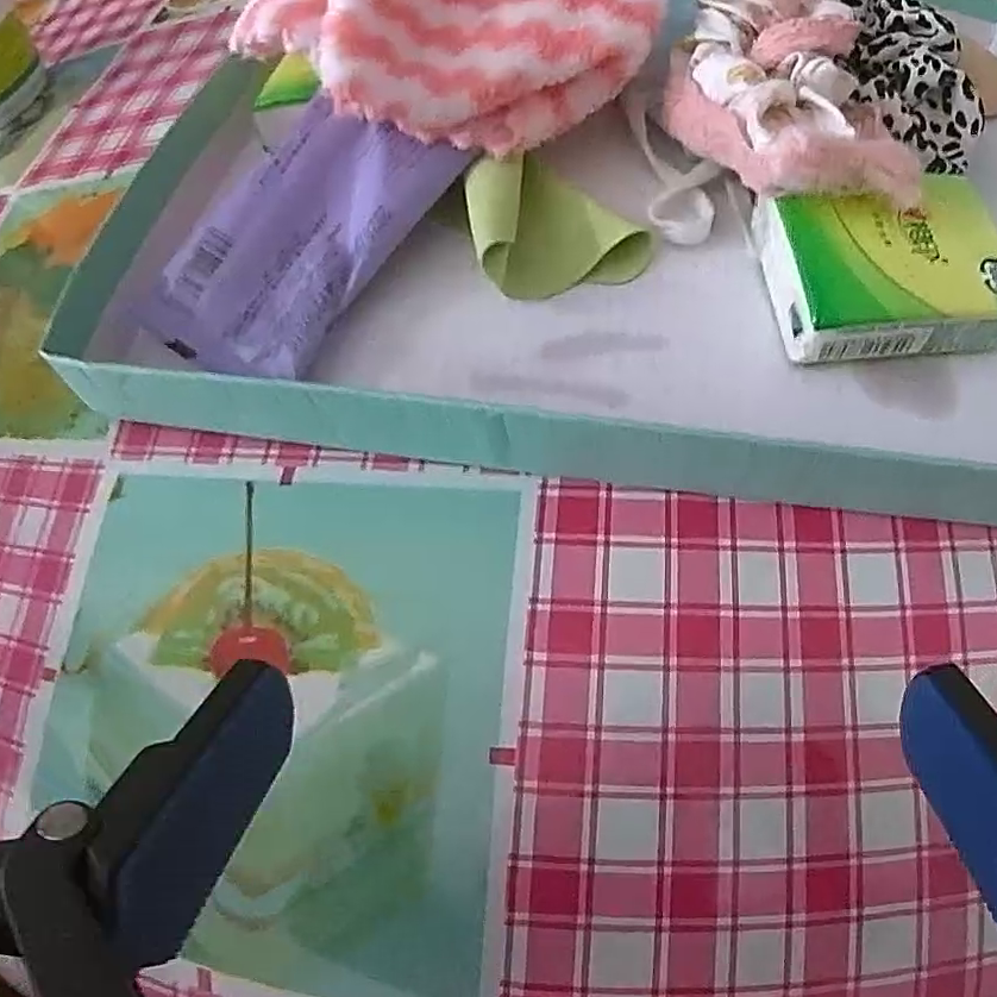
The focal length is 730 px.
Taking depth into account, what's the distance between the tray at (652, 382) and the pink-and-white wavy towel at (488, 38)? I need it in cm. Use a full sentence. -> The segment joining the tray at (652, 382) and the pink-and-white wavy towel at (488, 38) has a length of 10 centimetres.
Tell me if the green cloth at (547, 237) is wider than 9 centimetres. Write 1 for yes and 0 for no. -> 0
